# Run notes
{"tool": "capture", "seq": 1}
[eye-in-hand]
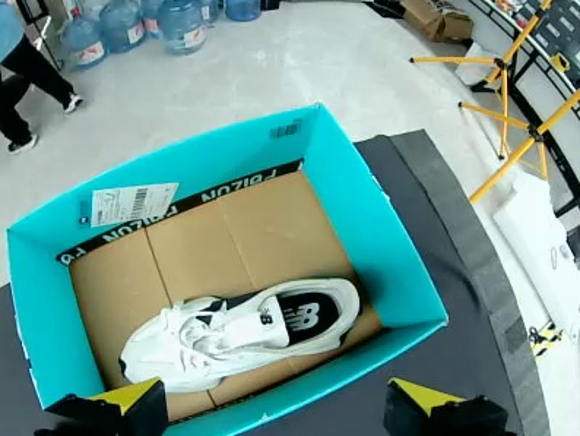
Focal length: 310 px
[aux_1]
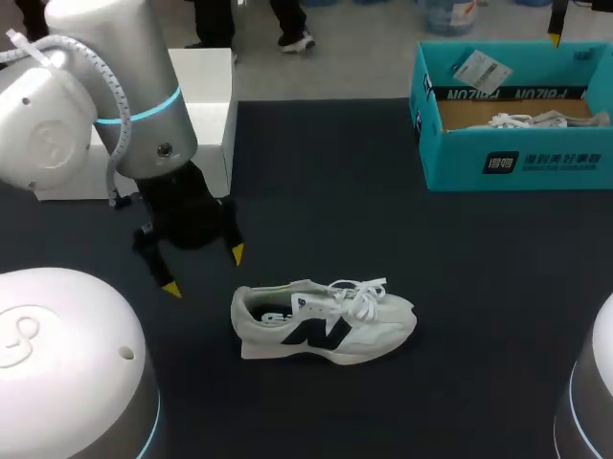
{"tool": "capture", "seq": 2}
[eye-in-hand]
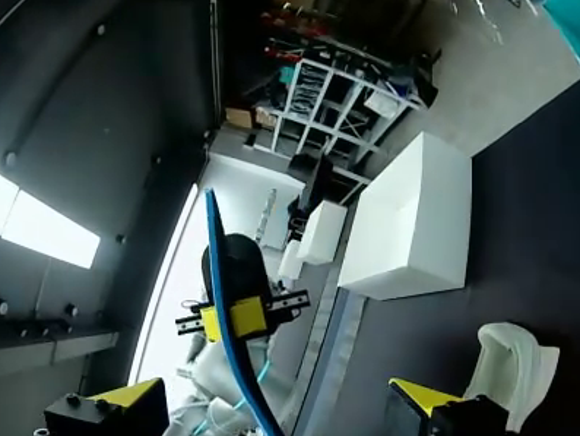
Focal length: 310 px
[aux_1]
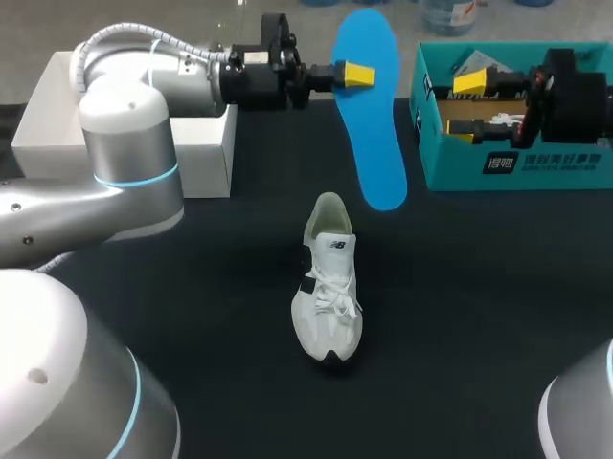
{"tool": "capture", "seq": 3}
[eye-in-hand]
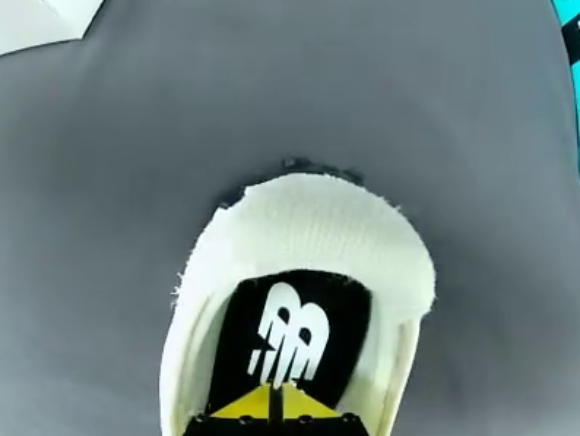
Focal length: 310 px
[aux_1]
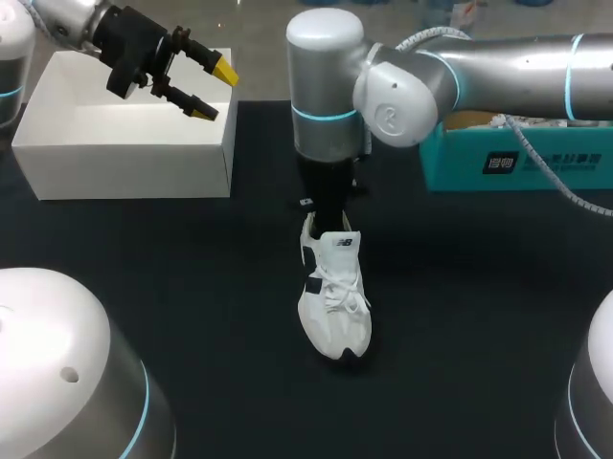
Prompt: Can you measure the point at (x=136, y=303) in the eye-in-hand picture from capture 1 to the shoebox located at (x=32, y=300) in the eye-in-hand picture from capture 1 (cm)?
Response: It comes to 15.1 cm.

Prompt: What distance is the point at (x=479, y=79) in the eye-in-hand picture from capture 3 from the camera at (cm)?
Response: It's 16.8 cm away.

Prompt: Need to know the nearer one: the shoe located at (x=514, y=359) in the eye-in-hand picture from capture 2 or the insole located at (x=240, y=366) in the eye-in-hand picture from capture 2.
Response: It's the insole.

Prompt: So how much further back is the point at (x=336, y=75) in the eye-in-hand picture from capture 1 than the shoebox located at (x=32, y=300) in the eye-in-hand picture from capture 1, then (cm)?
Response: My estimate is 153.6 cm.

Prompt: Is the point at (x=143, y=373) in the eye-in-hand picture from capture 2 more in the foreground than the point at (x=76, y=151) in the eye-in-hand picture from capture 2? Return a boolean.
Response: False

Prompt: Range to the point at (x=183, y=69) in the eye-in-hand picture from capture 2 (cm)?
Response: The depth is 367.2 cm.

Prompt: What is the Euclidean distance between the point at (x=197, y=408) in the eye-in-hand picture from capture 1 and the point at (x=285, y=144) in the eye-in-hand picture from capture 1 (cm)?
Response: About 36.1 cm, straight-line.

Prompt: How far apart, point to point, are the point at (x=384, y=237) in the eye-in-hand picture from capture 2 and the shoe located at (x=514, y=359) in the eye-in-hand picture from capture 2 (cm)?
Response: roughly 40.6 cm

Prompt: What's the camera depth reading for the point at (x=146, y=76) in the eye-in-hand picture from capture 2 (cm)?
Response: 353.8 cm from the camera.

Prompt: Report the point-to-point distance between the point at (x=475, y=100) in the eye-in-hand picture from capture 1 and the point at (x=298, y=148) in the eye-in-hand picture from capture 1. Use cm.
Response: 225.2 cm or so.

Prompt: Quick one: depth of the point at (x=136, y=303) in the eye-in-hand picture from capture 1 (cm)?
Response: Roughly 36.9 cm from the viewpoint.

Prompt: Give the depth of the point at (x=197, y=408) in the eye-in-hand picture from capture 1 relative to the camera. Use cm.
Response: Maybe 32.0 cm.

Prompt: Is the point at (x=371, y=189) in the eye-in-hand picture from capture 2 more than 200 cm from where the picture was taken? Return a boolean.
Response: False

